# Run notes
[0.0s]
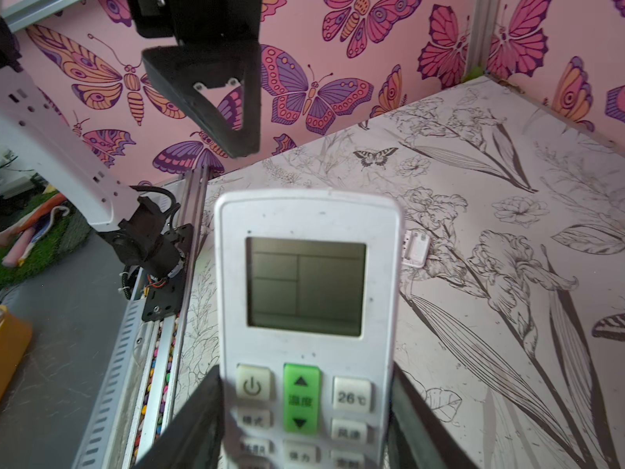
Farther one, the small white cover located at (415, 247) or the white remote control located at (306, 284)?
the small white cover
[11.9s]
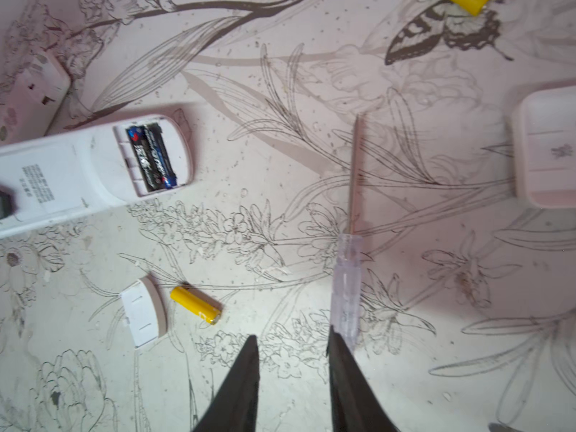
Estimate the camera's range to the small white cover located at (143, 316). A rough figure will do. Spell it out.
twenty-one centimetres
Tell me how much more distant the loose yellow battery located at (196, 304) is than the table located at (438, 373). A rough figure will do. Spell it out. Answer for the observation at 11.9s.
five centimetres
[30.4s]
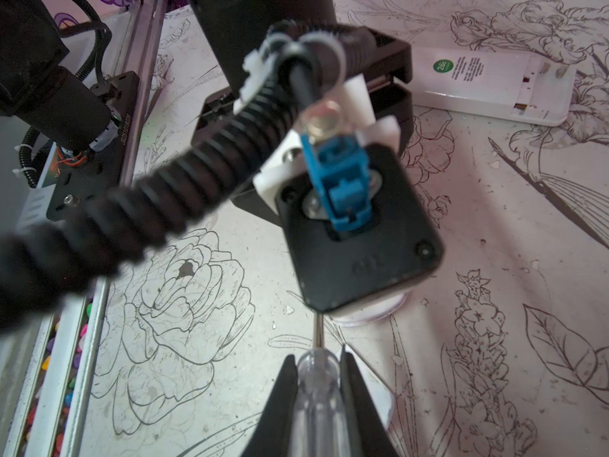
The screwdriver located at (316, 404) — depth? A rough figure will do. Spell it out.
seven centimetres
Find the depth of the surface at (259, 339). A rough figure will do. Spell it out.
eighteen centimetres
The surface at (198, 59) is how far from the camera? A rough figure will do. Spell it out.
thirty-four centimetres
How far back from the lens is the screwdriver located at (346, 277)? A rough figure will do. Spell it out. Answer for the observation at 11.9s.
sixteen centimetres
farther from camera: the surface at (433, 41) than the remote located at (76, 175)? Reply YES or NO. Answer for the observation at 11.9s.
NO
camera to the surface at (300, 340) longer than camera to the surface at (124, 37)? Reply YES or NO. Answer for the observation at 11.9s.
NO
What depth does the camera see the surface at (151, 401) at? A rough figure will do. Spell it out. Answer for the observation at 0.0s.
thirty-seven centimetres
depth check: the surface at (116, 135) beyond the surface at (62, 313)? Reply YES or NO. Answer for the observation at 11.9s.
NO
